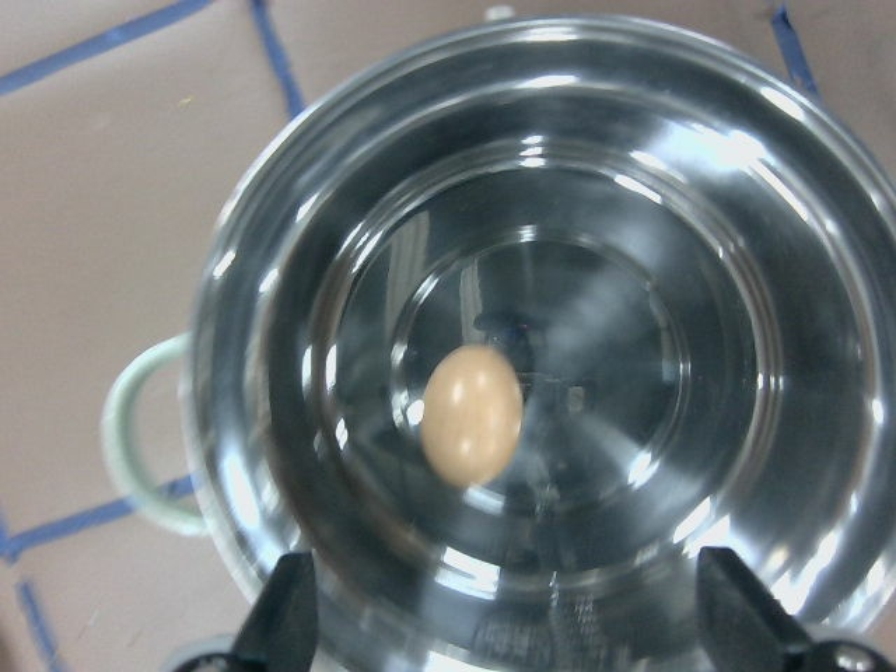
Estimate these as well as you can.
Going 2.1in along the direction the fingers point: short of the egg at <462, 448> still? Yes
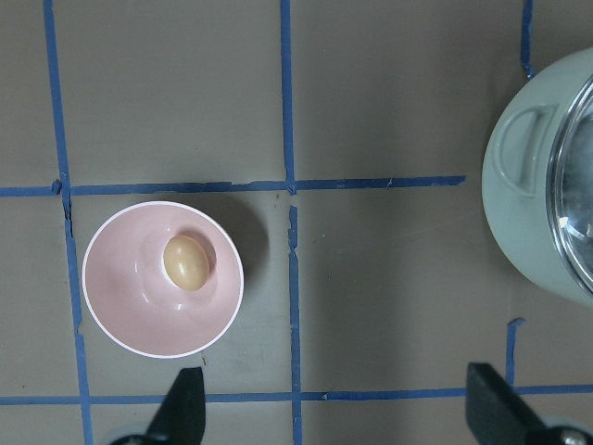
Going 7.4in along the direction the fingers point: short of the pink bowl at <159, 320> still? Yes
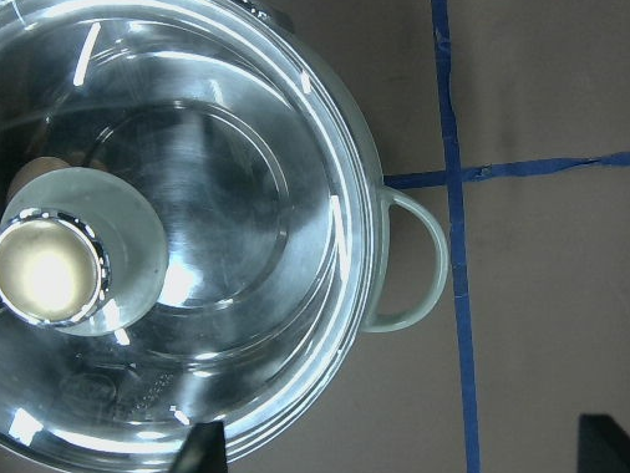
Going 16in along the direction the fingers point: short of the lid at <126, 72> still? No
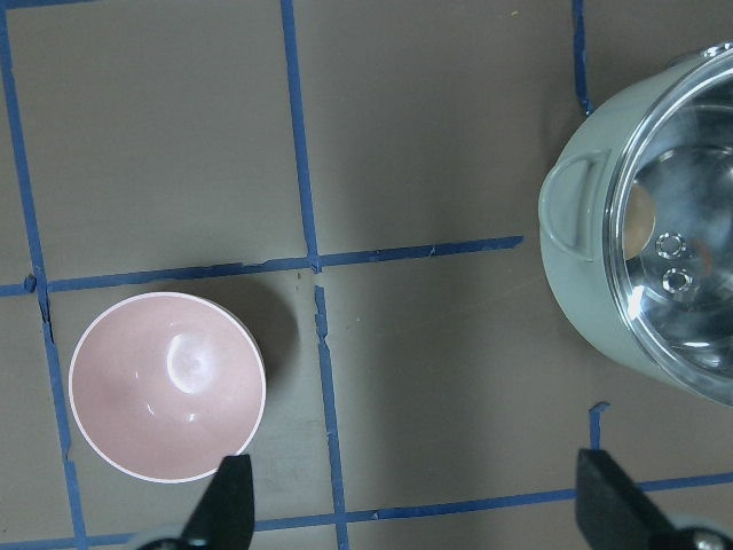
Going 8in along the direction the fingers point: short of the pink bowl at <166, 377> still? Yes
